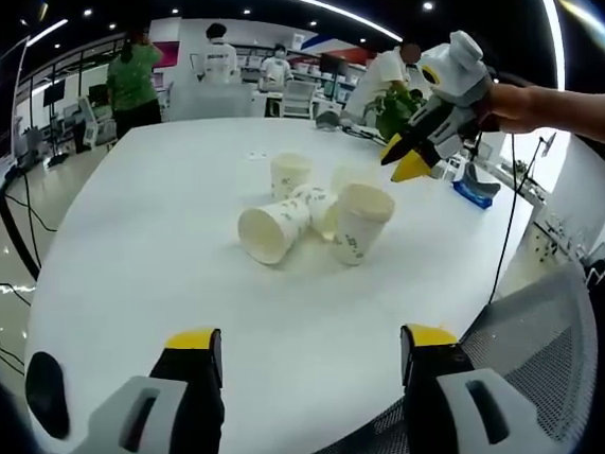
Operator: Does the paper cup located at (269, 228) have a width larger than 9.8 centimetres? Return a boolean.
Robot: false
